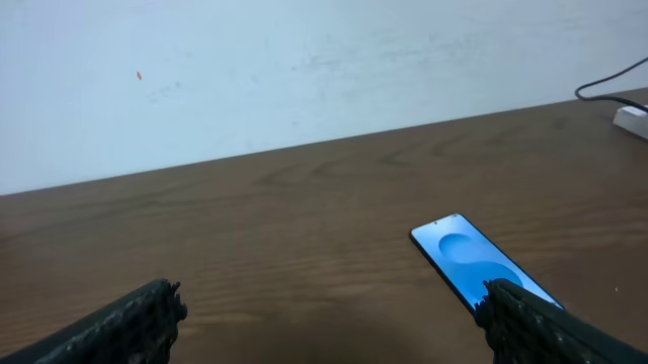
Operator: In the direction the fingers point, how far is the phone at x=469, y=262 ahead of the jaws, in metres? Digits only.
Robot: 0.207
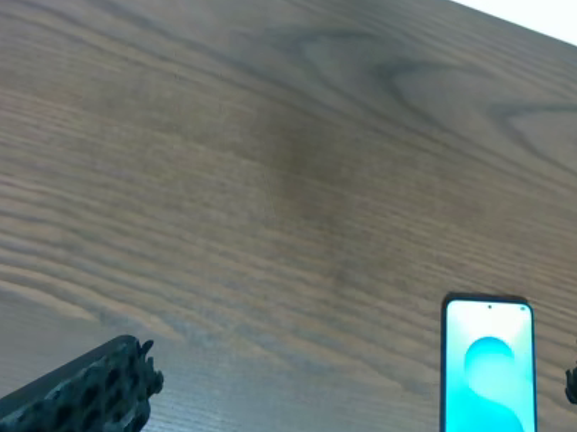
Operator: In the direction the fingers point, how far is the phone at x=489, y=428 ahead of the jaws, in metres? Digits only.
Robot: 0.163
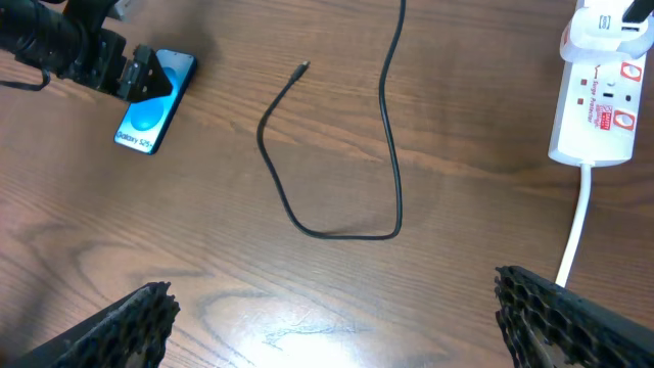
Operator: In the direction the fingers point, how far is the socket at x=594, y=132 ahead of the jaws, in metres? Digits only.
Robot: 0.243
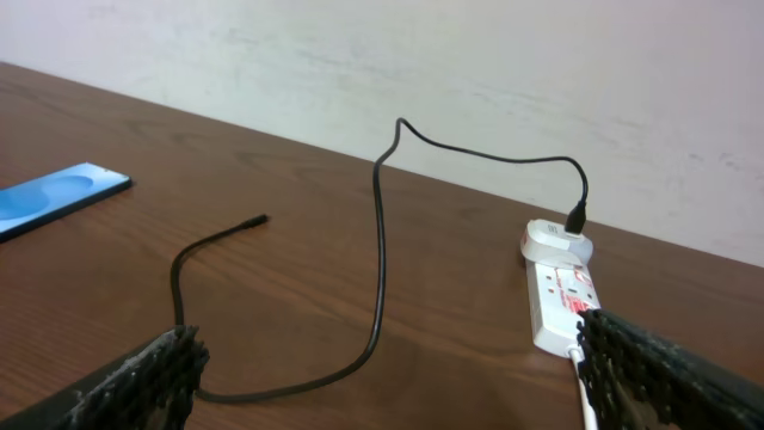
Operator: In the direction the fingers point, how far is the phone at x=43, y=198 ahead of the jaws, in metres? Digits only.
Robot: 0.284
